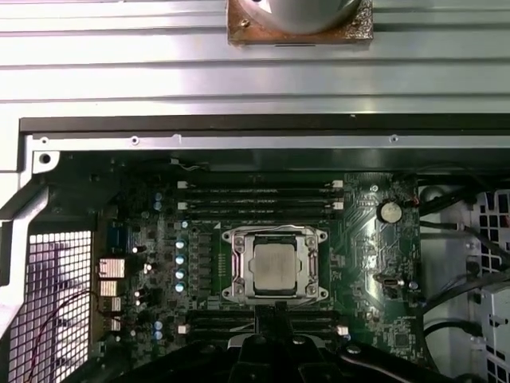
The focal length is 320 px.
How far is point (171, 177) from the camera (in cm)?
31.8
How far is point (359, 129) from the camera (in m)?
0.17
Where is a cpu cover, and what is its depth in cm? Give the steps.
Location: (233, 267)
Endpoints: (231, 265), (318, 264)
Apparent size = sqrt((318 - 231)**2 + (265 - 264)**2) = 87 px
Actual size ~ 8.3 cm
Distance from the camera = focal length * actual size / apparent size = 320 * 8.3 / 87 = 30.5 cm
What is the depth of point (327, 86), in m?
0.34
